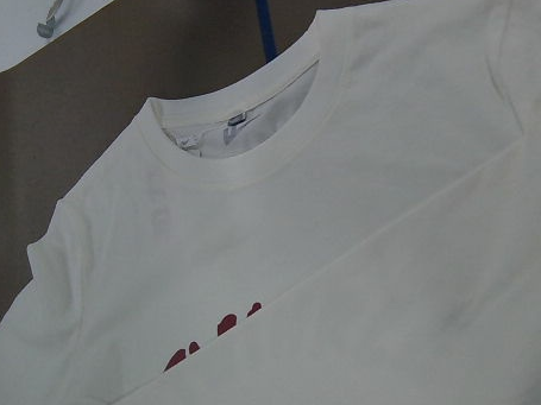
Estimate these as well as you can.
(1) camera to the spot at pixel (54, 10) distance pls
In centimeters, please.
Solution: Depth: 74.6 centimeters.
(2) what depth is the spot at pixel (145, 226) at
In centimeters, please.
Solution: 46.5 centimeters, roughly.
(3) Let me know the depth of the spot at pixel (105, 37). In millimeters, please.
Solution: Roughly 534 millimeters.
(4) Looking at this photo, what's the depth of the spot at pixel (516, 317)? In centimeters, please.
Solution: Depth: 31.0 centimeters.
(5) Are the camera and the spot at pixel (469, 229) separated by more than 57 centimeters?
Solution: No
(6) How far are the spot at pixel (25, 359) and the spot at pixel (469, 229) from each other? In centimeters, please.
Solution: That's roughly 41.1 centimeters.
